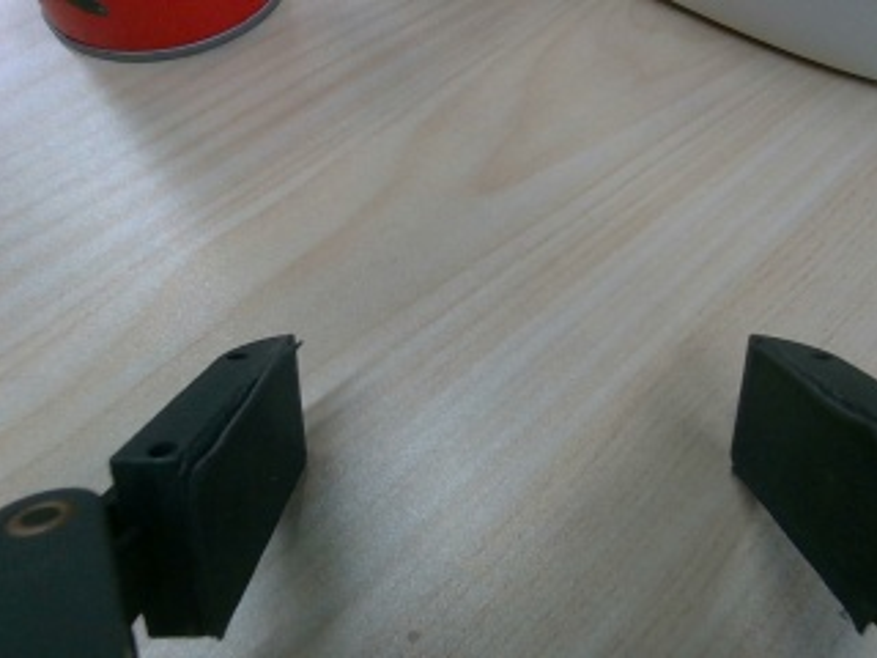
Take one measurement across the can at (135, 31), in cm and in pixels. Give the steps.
Physical span ~ 5.0 cm
Edge pixels: (53, 31), (245, 31)
Apparent span = 245 - 53 = 192 px
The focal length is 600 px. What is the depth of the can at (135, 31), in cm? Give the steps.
Depth = focal length * physical span / apparent span = 600 * 5.0 / 192 = 15.6 cm
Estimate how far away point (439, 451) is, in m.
0.107
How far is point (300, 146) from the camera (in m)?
0.143
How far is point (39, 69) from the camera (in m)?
0.155
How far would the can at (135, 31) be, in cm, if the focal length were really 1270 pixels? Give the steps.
Depth = focal length * physical span / apparent span = 1270 * 5.0 / 192 = 33.1 cm
